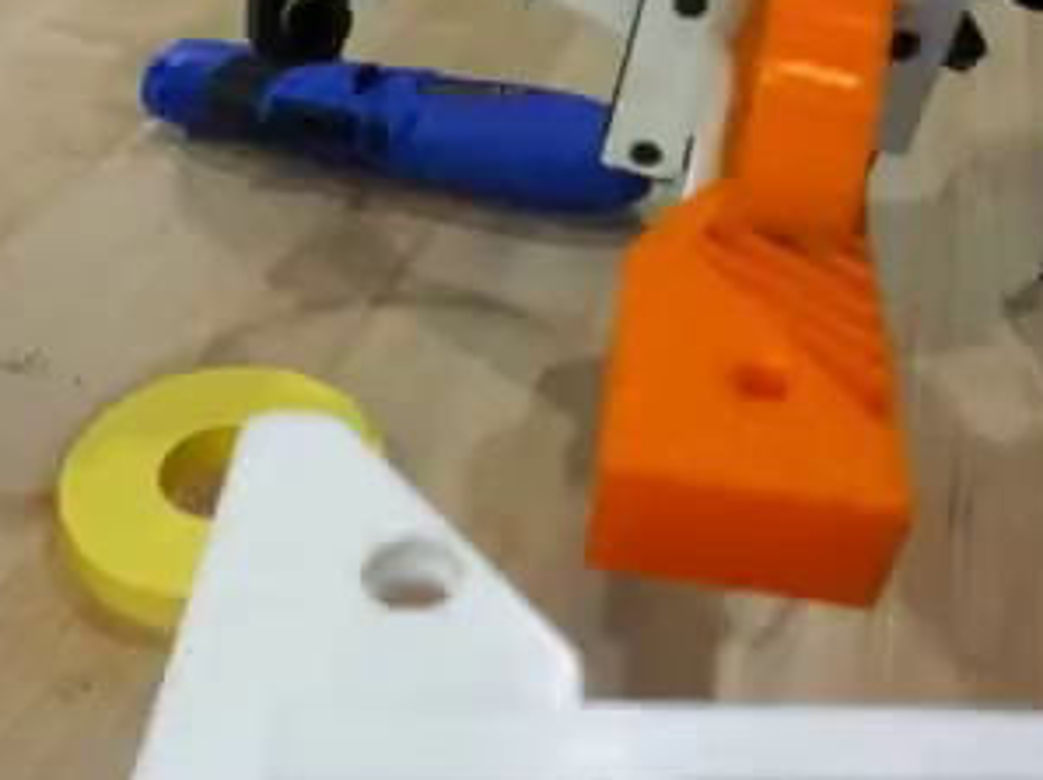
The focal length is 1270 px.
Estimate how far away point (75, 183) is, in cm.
49.1
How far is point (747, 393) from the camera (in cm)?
16.8
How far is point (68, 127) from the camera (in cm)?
52.3
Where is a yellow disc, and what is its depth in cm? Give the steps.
Location: (152, 452)
Endpoints: (74, 577), (298, 376)
Size in pixels = √((298 − 74)² + (577 − 376)²) = 301 px
Real size ≈ 8.7 cm
Depth = focal length × real size / size in pixels = 1270 × 8.7 / 301 = 36.7 cm
